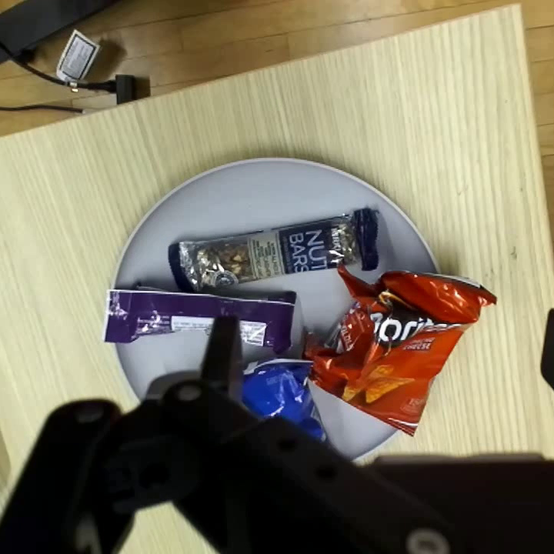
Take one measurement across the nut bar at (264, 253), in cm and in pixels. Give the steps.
Actual size: about 16.0 cm
Endpoints: (170, 267), (376, 238)
Size in pixels = sqrt((376 - 170)^2 + (267 - 238)^2) = 208 px
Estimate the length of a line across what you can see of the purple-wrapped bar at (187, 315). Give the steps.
Actual size: about 14.5 cm
Endpoints: (106, 311), (292, 322)
Size in pixels = sqrt((292 - 106)^2 + (322 - 311)^2) = 186 px
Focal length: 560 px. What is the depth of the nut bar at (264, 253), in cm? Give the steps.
Distance from the camera = focal length * actual size / size in pixels = 560 * 16.0 / 208 = 43.1 cm
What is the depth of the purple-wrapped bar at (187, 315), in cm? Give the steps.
Distance from the camera = focal length * actual size / size in pixels = 560 * 14.5 / 186 = 43.7 cm
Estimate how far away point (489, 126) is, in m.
0.40
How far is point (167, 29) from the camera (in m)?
1.07
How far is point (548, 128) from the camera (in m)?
1.08
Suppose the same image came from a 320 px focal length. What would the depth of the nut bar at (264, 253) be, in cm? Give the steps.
Distance from the camera = focal length * actual size / size in pixels = 320 * 16.0 / 208 = 24.6 cm
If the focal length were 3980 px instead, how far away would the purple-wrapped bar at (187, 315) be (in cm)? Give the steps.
Distance from the camera = focal length * actual size / size in pixels = 3980 * 14.5 / 186 = 310.3 cm
